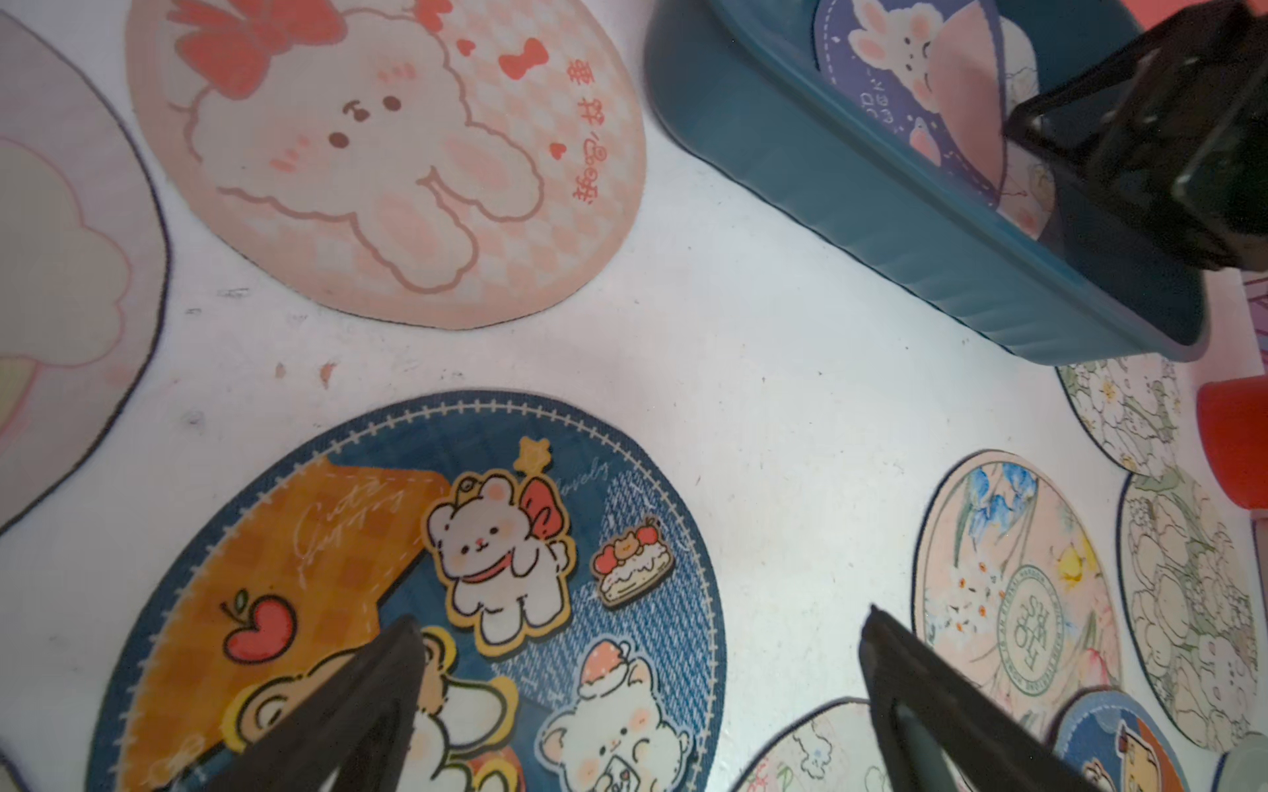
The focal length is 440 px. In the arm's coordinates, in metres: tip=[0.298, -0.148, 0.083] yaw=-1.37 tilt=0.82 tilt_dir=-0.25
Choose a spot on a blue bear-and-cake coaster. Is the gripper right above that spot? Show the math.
Blue bear-and-cake coaster: pixel (481, 548)
Spot straight below the gripper: (553, 590)
Offset right in the picture ≈ -0.026 m
Offset up in the picture ≈ 0.014 m
Picture right, in the arm's axes = (cos(yaw), sin(yaw)) = (cos(-1.37), sin(-1.37)) = (0.199, -0.980)
Picture up, in the arm's axes = (-sin(yaw), cos(yaw)) = (0.980, 0.199)
Move = offset right × picture right + offset up × picture up = -0.026 × (0.199, -0.980) + 0.014 × (0.980, 0.199) = (0.009, 0.028) m
Goal = tip + move = (0.298, -0.148) + (0.009, 0.028) = (0.307, -0.120) m
Distance to move = √(0.009² + 0.028²) = 0.029 m
Lined up (within 0.02 m)? 0.029 ≥ 0.02, so no
